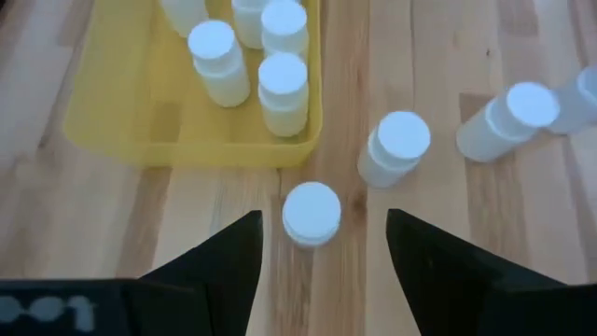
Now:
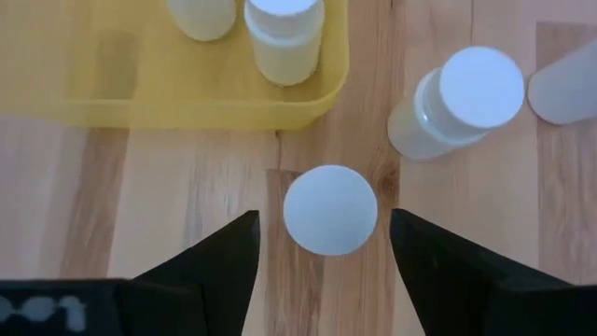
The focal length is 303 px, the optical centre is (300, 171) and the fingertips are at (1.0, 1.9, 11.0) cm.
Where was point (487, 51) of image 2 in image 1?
[406, 113]
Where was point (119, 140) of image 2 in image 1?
[164, 176]
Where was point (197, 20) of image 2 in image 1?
[225, 94]
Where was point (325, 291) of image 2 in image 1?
[313, 286]
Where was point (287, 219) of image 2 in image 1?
[285, 221]
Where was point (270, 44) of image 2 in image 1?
[274, 109]
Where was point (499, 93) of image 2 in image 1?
[414, 138]
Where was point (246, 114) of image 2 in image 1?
[258, 153]
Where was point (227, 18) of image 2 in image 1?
[244, 91]
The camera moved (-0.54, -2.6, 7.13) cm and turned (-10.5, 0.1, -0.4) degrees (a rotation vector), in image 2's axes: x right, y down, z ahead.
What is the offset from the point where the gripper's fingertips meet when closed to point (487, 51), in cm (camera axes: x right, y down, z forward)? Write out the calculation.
Match in image 1: (406, 113)
Lens distortion: small
Without the rotation = (406, 113) rotated by (10.5, -0.1, 0.4) degrees = (412, 54)
Parallax in x = 412 − 487 = -75 px
Pixels from centre = 412 − 300 = 112 px
Depth = (focal length × move right − pixels from centre × move ahead) ÷ parallax = (303 × (-0.54) − 112 × 7.13) ÷ (-75) = (-163.62 − 798.56) ÷ (-75) = -962.18 ÷ (-75) = 12.8 cm
Right of the camera = (x − centre x) × depth ÷ focal length = (487 − 300) × 12.8 ÷ 303 = 7.9 cm
Down from the camera = (y − centre y) × depth ÷ focal length = (51 − 171) × 12.8 ÷ 303 = -5.1 cm
From the fingertips = (right, down, depth) − fingertips = (7.9, -5.1, 12.8) − (1.0, 1.9, 11.0) = (6.9, -7.0, 1.8) cm
Between the fingers? no
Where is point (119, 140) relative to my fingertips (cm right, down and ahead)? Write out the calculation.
Match in image 1: (164, 176)
Lens distortion: small
Without the rotation = (164, 176) rotated by (10.5, -0.1, 0.4) degrees = (162, 119)
Parallax in x = 162 − 119 = 43 px
Pixels from centre = 162 − 300 = -138 px
Depth = (focal length × move right − pixels from centre × move ahead) ÷ parallax = (303 × (-0.54) − (-138) × 7.13) ÷ 43 = (-163.62 − (-983.94)) ÷ 43 = 820.32 ÷ 43 = 19.1 cm
Right of the camera = (x − centre x) × depth ÷ focal length = (119 − 300) × 19.1 ÷ 303 = -11.4 cm
Down from the camera = (y − centre y) × depth ÷ focal length = (140 − 171) × 19.1 ÷ 303 = -2.0 cm
From the fingertips = (right, down, depth) − fingertips = (-11.4, -2.0, 19.1) − (1.0, 1.9, 11.0) = (-12.4, -3.9, 8.1) cm
Between the fingers? no
